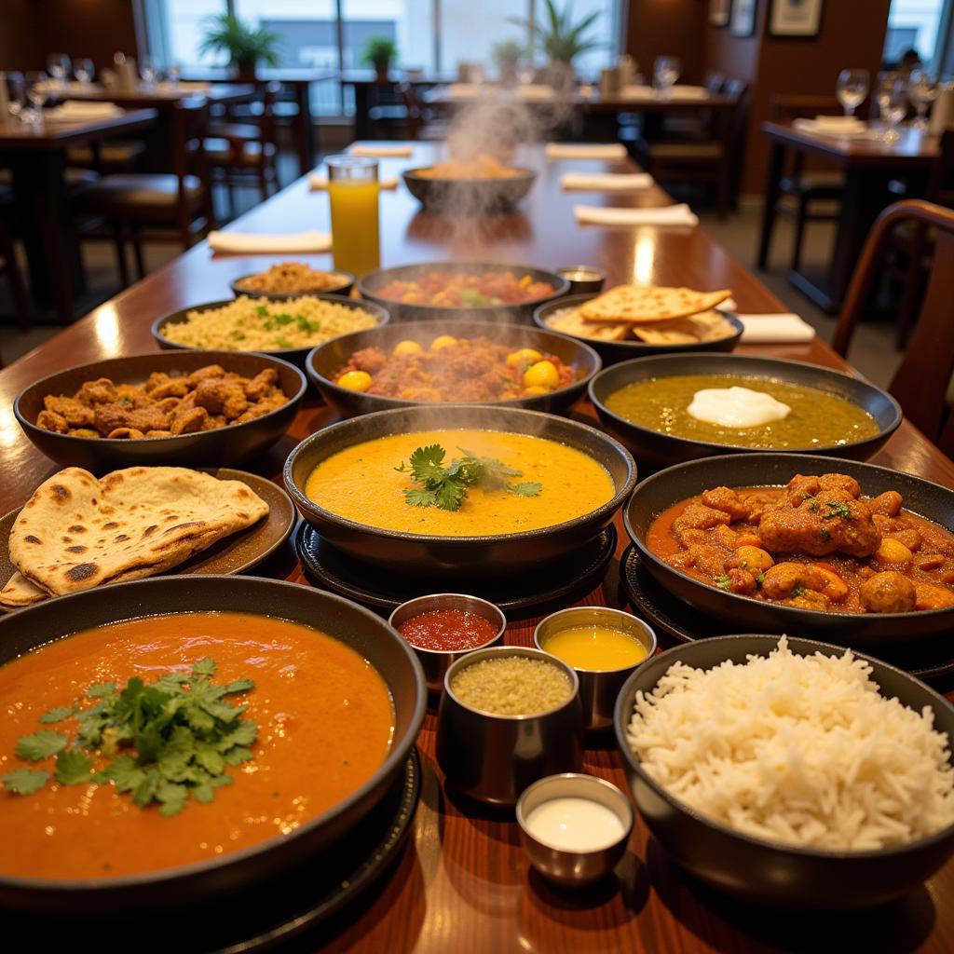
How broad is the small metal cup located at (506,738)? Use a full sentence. The real width of the small metal cup located at (506,738) is roughly 7.6 centimetres.
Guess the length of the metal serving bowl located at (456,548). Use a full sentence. In the real world, the longest dimension of the metal serving bowl located at (456,548) is about 20.5 centimetres.
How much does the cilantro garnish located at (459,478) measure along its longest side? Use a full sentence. In the real world, the longest dimension of the cilantro garnish located at (459,478) is about 9.7 centimetres.
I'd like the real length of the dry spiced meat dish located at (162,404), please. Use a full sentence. The longest measurement of the dry spiced meat dish located at (162,404) is around 18.4 centimetres.
